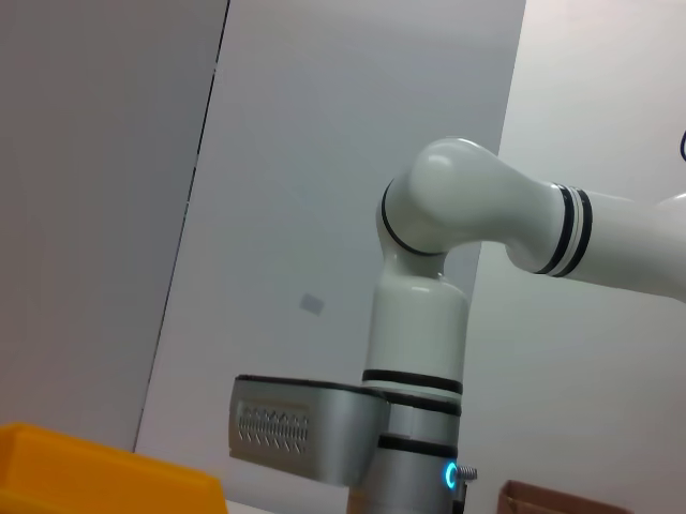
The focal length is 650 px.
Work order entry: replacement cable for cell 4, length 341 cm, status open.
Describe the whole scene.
A white robot arm with black bands reaches in from the right and bends downward, with a silver section and a glowing blue light near its lower end. Parts of a yellow container and a brownish-red one show along the bottom. Behind them are plain grey and white panels.
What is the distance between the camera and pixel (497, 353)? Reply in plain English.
The range from the camera to pixel (497, 353) is 8.7 ft.
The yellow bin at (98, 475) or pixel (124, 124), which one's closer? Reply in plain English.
Between pixel (124, 124) and the yellow bin at (98, 475), the one more in the foreground is the yellow bin at (98, 475).
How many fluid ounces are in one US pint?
16 fluid ounces
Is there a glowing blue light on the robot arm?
Yes, near its lower end.
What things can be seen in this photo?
A white and silver robot arm, part of a yellow container, part of a brownish-red container, and pale wall panels.
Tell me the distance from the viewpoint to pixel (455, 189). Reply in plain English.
The distance from the camera to pixel (455, 189) is 1.2 ft.
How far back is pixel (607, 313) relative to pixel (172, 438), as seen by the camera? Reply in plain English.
From the viewpoint, pixel (607, 313) is farther than pixel (172, 438) by approximately 5.7 ft.
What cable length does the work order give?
341 cm
